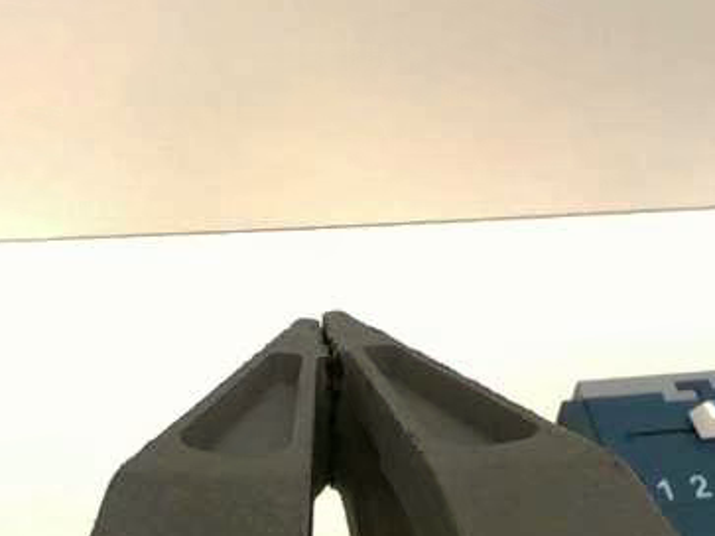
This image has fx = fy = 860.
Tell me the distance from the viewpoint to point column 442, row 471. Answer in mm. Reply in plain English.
About 84mm from the camera.

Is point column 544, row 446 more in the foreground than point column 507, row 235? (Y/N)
Y

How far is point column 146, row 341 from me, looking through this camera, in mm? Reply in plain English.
About 530mm.

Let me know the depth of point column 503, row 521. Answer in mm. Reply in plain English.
Approximately 76mm.

